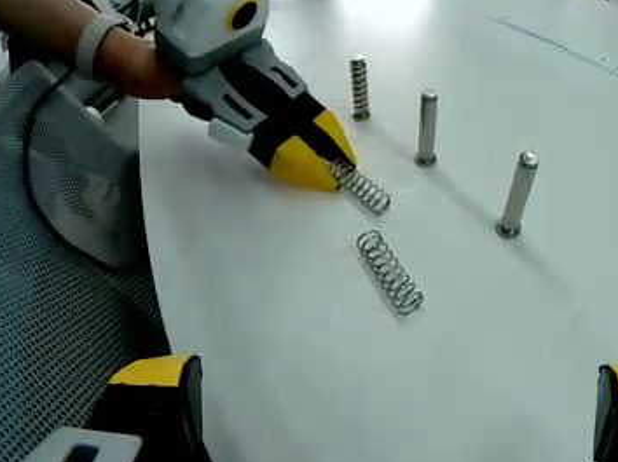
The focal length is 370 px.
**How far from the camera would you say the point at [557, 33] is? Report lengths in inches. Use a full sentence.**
The point at [557, 33] appears at a camera distance of 17.5in.

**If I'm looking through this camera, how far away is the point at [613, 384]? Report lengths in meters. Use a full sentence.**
The point at [613, 384] sits 0.065m from the camera.

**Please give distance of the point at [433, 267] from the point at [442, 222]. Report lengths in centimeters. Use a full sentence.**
The actual distance between the point at [433, 267] and the point at [442, 222] is close to 3.7cm.

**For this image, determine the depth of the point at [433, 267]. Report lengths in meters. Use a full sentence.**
The camera is separated from the point at [433, 267] by 0.206m.

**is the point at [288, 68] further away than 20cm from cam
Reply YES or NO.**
YES.

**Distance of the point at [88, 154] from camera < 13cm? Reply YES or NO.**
NO.

